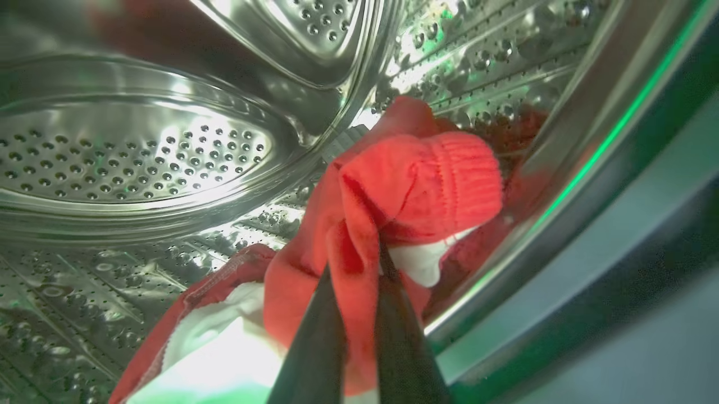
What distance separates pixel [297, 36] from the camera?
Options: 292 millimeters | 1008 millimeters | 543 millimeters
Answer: 292 millimeters
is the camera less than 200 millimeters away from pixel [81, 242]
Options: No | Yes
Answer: No
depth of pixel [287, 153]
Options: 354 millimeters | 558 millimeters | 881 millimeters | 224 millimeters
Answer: 354 millimeters
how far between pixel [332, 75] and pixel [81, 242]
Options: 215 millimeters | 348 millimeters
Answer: 348 millimeters
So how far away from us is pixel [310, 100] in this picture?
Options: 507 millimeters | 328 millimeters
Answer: 328 millimeters
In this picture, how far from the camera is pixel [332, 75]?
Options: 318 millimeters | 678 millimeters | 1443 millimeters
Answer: 318 millimeters
